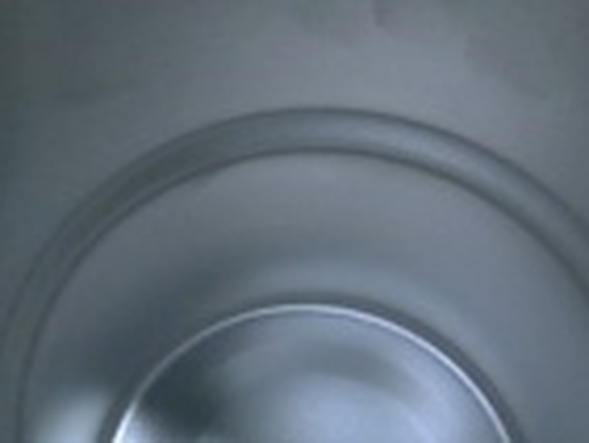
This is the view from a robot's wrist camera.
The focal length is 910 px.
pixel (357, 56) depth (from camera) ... 8.8cm
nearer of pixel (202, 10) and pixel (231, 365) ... pixel (202, 10)
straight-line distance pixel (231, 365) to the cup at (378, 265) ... 2.2cm
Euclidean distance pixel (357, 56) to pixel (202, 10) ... 1.6cm
